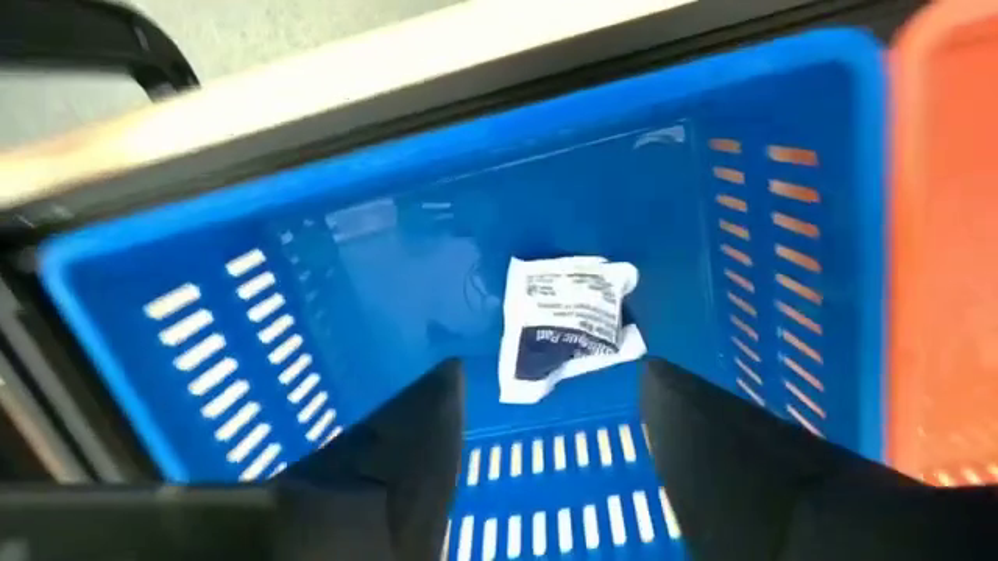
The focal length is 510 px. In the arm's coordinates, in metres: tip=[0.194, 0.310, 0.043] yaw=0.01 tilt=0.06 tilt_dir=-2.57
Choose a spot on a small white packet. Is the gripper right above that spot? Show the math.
Small white packet: at (569, 337)
Where the gripper would land: (545, 305)
Offset right in the image ~ 0.008 m
Offset up in the image ~ -0.010 m
Image right, in the arm's axes = (cos(yaw), sin(yaw)) = (cos(0.01), sin(0.01)) = (1.000, 0.010)
Image up, in the arm's axes = (-sin(yaw), cos(yaw)) = (-0.010, 1.000)
Move = offset right * image right + offset up * image up = 0.008 * (1.000, 0.010) + (-0.010) * (-0.010, 1.000) = (0.008, -0.010) m
Goal = tip + move = (0.194, 0.310) + (0.008, -0.010) = (0.202, 0.300) m
Length of the move = sqrt(0.008**2 + (-0.010)**2) = 0.013 m
Lined up (within 0.02 m)? 0.013 < 0.02, so yes
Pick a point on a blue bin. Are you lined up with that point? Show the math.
Blue bin: at (265, 301)
Where the gripper would land: (545, 305)
Offset right in the image ~ -0.079 m
Offset up in the image ~ 0.001 m
Image right, in the arm's axes = (cos(yaw), sin(yaw)) = (cos(0.01), sin(0.01)) = (1.000, 0.010)
Image up, in the arm's axes = (-sin(yaw), cos(yaw)) = (-0.010, 1.000)
Move = offset right * image right + offset up * image up = -0.079 * (1.000, 0.010) + 0.001 * (-0.010, 1.000) = (-0.079, 0.000) m
Goal = tip + move = (0.194, 0.310) + (-0.079, 0.000) = (0.115, 0.310) m
Length of the move = sqrt((-0.079)**2 + 0.000**2) = 0.079 m
Lined up (within 0.02 m)? 0.079 >= 0.02, so no
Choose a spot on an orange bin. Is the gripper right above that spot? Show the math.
Orange bin: at (944, 56)
Where the gripper would land: (545, 305)
Offset right in the image ~ 0.056 m
Offset up in the image ~ 0.061 m
Image right, in the arm's axes = (cos(yaw), sin(yaw)) = (cos(0.01), sin(0.01)) = (1.000, 0.010)
Image up, in the arm's axes = (-sin(yaw), cos(yaw)) = (-0.010, 1.000)
Move = offset right * image right + offset up * image up = 0.056 * (1.000, 0.010) + 0.061 * (-0.010, 1.000) = (0.055, 0.062) m
Goal = tip + move = (0.194, 0.310) + (0.055, 0.062) = (0.249, 0.372) m
Length of the move = sqrt(0.055**2 + 0.062**2) = 0.083 m
Lined up (within 0.02 m)? 0.083 >= 0.02, so no
